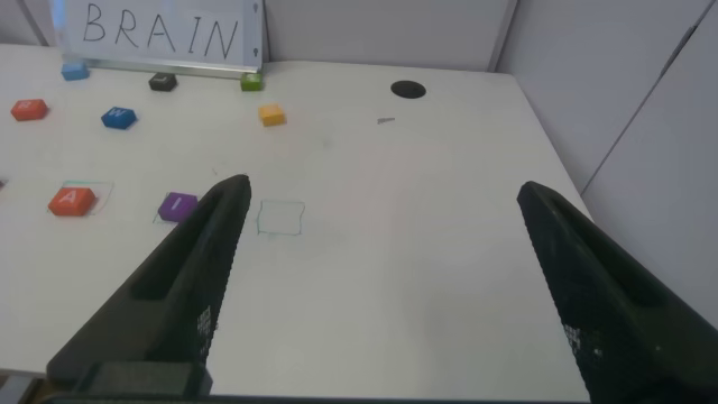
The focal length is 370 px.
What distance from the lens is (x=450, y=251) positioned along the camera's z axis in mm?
381

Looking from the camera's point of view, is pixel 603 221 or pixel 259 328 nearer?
pixel 259 328

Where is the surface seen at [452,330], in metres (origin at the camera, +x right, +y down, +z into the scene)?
(0.085, 0.110, 0.322)

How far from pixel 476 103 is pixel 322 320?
44.1cm

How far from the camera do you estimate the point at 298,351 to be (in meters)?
0.303

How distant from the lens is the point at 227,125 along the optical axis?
52.0 cm

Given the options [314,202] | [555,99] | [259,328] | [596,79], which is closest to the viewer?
[259,328]

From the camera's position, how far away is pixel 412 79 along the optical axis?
63.9 cm

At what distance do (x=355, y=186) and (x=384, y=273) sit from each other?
0.413 feet

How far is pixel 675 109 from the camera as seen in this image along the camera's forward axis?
0.352m

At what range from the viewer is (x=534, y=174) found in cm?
47.5

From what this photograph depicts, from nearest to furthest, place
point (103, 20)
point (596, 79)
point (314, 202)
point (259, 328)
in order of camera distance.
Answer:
point (259, 328) < point (314, 202) < point (596, 79) < point (103, 20)

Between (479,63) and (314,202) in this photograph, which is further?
(479,63)

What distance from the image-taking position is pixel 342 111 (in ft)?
1.831

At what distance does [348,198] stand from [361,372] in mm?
199

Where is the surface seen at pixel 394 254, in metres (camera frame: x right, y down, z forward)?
(0.039, 0.050, 0.377)

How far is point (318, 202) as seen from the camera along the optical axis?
1.387 feet

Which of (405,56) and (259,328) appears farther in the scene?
(405,56)

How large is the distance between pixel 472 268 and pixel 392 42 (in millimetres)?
450

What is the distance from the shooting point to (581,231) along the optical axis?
10.0 cm

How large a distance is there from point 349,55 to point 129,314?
65.8cm

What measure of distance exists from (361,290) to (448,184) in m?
0.187

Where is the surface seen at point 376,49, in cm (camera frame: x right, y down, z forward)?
(3.6, -27.9, 65.1)
